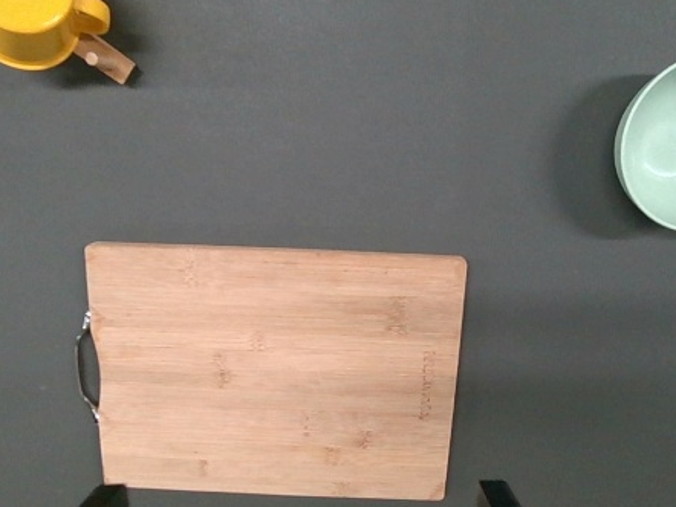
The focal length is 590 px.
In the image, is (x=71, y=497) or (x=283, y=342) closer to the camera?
(x=283, y=342)

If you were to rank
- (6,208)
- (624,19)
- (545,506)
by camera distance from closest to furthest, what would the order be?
(624,19)
(6,208)
(545,506)

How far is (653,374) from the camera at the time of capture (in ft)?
1.773

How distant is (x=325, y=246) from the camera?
522 millimetres

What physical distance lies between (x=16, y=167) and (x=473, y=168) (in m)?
0.391

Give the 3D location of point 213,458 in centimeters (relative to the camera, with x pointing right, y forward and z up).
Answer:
(-11.8, 55.1, -19.6)

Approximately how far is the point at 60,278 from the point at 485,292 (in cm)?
38.2

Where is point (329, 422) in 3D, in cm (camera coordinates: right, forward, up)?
(-0.8, 54.0, -15.7)

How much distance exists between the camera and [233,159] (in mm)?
511

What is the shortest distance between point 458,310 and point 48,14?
37.8 cm

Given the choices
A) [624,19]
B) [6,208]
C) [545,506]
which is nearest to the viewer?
[624,19]

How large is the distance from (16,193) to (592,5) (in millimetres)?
506

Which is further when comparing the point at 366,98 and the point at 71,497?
the point at 71,497

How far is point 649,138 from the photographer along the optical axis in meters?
0.493

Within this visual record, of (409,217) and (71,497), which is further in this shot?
(71,497)

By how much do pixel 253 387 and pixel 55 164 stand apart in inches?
10.17

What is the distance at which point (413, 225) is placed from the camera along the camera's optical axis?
0.518 m

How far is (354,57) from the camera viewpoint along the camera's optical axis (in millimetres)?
494

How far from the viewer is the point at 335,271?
1.681 ft

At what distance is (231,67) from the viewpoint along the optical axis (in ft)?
1.632

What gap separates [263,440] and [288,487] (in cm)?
5.5

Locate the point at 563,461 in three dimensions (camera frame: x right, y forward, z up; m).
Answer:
(0.219, 0.558, -0.203)

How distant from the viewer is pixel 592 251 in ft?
1.707
